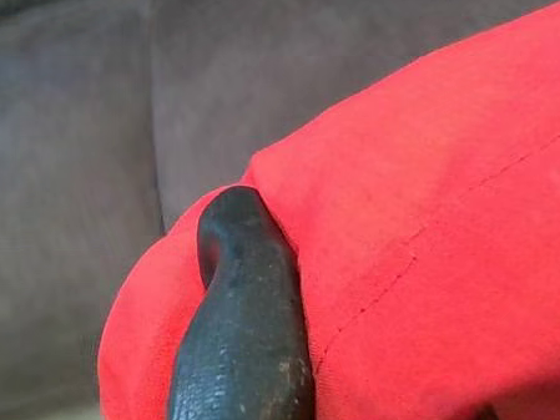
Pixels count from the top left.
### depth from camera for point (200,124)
48 cm.

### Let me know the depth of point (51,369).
49 cm.

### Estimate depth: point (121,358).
10 cm.

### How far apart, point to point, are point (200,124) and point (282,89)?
8 cm.

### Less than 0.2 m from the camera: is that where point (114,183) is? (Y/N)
N.

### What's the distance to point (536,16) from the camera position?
8 cm.

